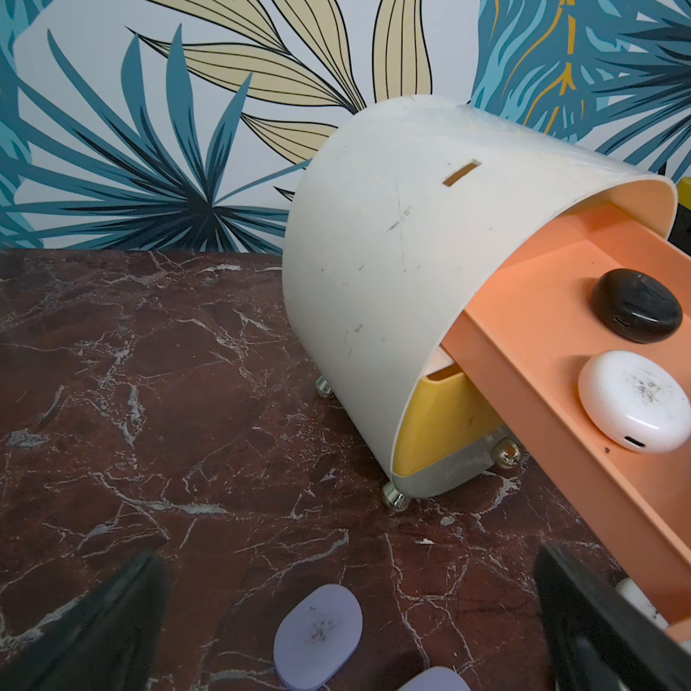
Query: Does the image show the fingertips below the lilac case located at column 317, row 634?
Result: no
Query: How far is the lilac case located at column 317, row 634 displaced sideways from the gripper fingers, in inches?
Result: left: 0.8 in
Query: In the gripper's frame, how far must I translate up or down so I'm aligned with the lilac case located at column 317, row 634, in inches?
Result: down: 6.6 in
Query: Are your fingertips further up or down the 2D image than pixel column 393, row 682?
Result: up
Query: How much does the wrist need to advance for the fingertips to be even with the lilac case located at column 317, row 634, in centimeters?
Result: ~7.4 cm
